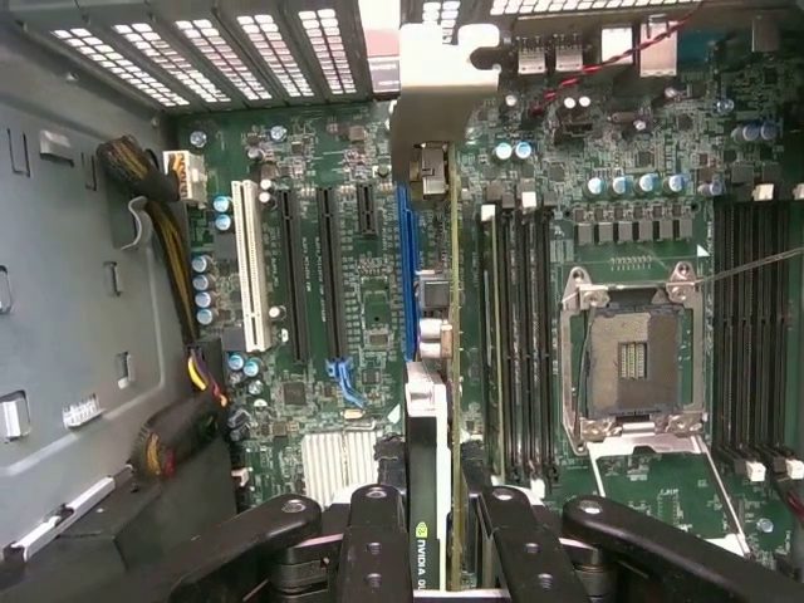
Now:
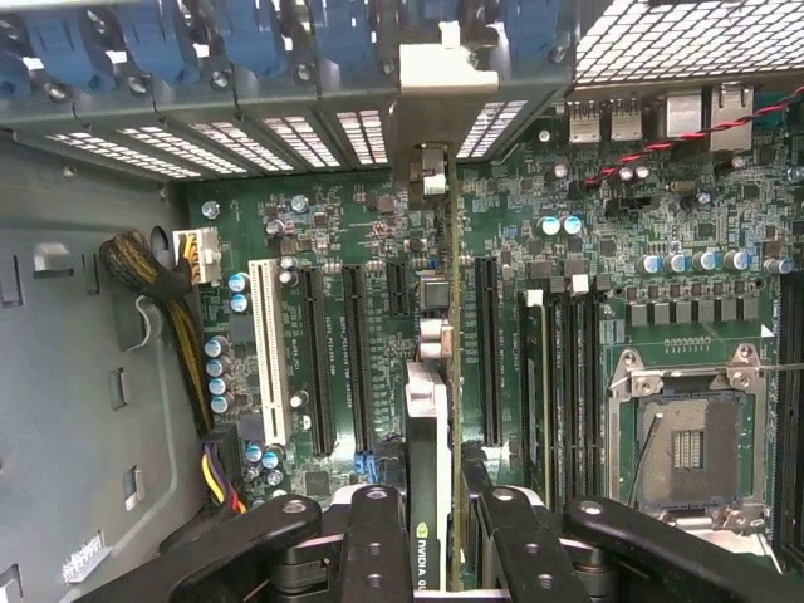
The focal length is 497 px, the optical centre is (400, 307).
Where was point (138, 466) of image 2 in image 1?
[129, 353]
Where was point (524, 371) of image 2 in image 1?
[481, 284]
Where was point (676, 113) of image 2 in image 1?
[610, 44]
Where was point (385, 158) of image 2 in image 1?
[352, 86]
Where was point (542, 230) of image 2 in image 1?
[496, 156]
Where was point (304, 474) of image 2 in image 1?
[282, 384]
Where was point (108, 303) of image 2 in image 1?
[104, 201]
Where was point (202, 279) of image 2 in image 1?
[189, 195]
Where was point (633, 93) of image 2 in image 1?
[572, 26]
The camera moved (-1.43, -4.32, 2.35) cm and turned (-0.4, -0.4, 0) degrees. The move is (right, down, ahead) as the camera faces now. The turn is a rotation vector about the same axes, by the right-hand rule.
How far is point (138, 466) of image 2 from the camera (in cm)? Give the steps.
Same point in image 1: (129, 353)
Lens distortion: small
Without the rotation = (129, 353) rotated by (0.4, 0.4, 0) degrees = (134, 349)
Parallax in y = 349 − 466 = -117 px
Pixels from centre = 349 − 307 = 42 px
Depth = (focal length × move down − pixels from centre × move ahead) / parallax = (497 × (-4.32) − 42 × 2.35) / (-117) = (-2147.04 − 98.7) / (-117) = -2245.74 / (-117) = 19.2 cm
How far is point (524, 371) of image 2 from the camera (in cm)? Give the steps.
Same point in image 1: (481, 284)
Lens distortion: small
Without the rotation = (481, 284) rotated by (0.4, 0.4, 0) degrees = (485, 280)
Parallax in y = 280 − 371 = -91 px
Pixels from centre = 280 − 307 = -27 px
Depth = (focal length × move down − pixels from centre × move ahead) / parallax = (497 × (-4.32) − (-27) × 2.35) / (-91) = (-2147.04 − (-63.45)) / (-91) = -2083.59 / (-91) = 22.9 cm
